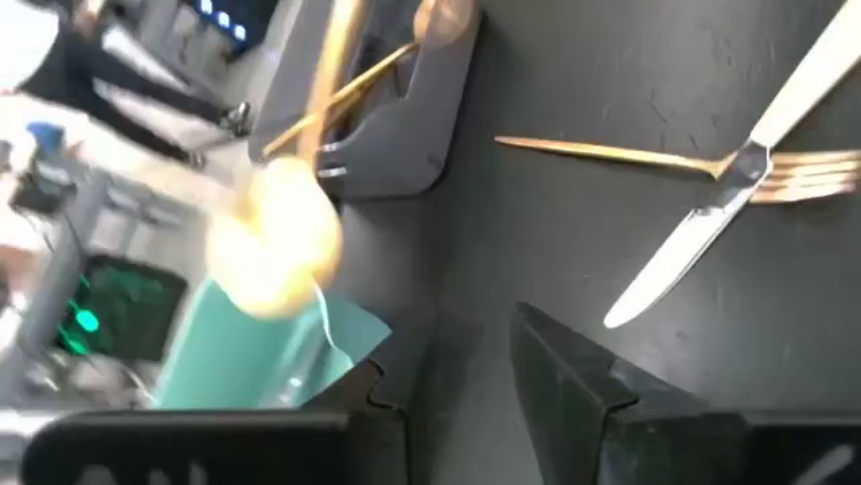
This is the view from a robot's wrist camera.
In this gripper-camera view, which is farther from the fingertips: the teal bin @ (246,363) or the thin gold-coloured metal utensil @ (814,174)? the teal bin
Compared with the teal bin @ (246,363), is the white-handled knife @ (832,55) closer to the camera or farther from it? closer
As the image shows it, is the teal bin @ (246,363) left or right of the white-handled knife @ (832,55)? left
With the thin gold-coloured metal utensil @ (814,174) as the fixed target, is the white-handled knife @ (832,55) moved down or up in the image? down
